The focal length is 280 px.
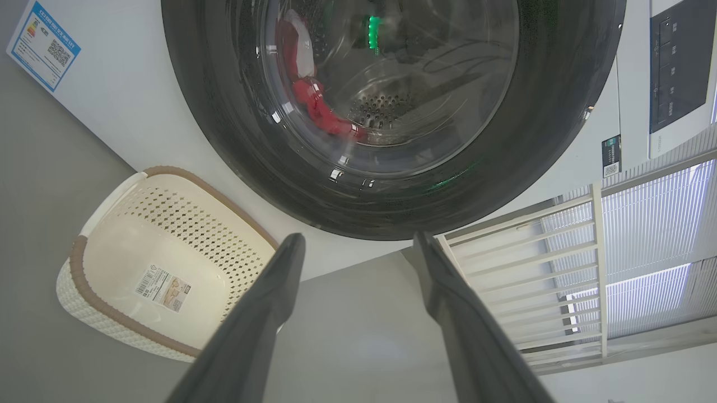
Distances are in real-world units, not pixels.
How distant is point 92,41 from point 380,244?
0.497 meters

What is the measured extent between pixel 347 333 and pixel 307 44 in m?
0.753

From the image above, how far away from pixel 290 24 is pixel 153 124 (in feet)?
0.795

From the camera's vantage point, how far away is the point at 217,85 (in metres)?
0.310

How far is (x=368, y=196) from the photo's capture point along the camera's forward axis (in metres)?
0.392

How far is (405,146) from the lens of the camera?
1.324ft

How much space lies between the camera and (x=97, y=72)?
34.6cm

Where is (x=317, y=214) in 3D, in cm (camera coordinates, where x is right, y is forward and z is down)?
(-5.7, 40.2, 2.9)

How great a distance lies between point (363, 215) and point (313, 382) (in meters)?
0.478

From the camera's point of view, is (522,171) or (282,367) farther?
(282,367)

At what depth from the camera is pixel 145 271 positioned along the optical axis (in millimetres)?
410

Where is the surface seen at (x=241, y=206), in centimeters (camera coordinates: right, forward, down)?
(-19.5, 46.5, 1.9)

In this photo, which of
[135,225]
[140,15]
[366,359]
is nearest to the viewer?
[140,15]

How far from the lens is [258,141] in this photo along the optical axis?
35.2 centimetres

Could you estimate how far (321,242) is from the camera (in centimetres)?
50.1

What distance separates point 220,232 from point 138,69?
269mm

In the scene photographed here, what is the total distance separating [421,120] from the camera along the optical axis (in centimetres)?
39.3

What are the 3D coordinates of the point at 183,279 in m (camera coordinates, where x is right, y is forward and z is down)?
(-0.290, 0.454, 0.141)

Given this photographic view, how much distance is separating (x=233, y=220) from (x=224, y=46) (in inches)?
10.85

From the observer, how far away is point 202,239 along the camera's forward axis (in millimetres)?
479

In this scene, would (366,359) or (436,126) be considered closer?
(436,126)

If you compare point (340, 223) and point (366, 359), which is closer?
point (340, 223)

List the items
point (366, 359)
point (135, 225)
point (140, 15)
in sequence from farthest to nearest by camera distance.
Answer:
point (366, 359), point (135, 225), point (140, 15)
